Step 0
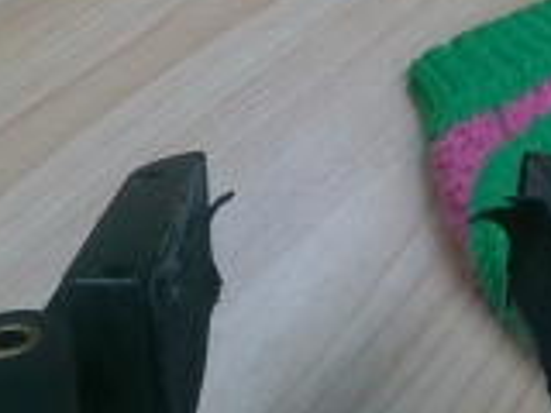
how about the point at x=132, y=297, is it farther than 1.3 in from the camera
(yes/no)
yes
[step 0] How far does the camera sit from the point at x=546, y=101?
The camera is 6.3 in from the point at x=546, y=101.
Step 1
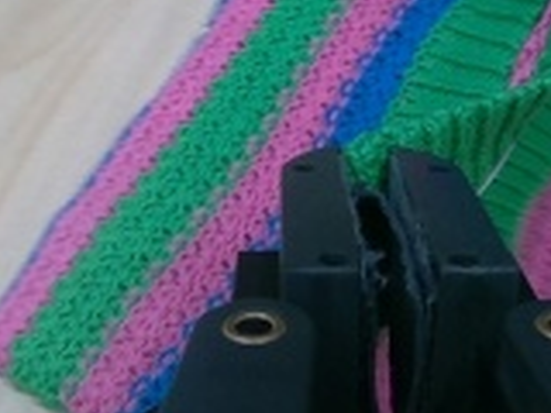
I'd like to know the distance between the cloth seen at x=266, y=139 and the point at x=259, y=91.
I get 0.5 in.
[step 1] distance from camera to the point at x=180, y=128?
Roughly 7.6 in from the viewpoint.
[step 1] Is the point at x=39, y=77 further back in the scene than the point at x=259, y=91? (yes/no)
yes
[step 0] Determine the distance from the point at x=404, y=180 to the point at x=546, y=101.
That's roughly 1.4 in.
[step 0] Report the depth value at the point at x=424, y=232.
The point at x=424, y=232 sits about 6.1 in away.
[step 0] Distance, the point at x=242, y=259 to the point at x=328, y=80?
My estimate is 2.0 in.
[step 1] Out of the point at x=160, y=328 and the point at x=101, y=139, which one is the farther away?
The point at x=101, y=139 sits farther back.
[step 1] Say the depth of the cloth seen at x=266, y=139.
The cloth seen at x=266, y=139 sits about 7.1 in away.
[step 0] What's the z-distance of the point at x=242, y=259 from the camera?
It's 6.0 in away.
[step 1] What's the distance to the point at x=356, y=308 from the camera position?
I'd say 3.1 in.
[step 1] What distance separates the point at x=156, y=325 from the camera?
Its depth is about 6.5 in.
